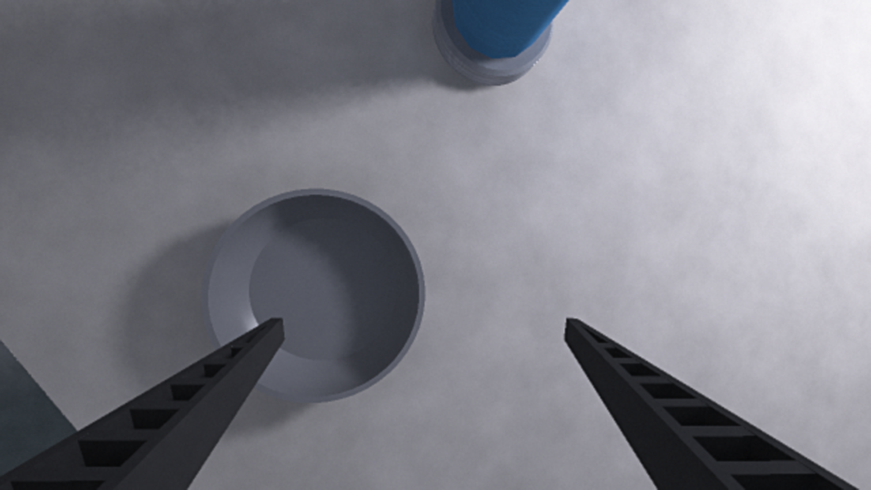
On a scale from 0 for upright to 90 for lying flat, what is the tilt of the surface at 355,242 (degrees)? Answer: ~90°
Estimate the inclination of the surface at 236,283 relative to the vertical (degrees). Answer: ~38°
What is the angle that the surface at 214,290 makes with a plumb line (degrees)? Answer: ~8°
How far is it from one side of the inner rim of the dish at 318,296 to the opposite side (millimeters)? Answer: ~128 mm
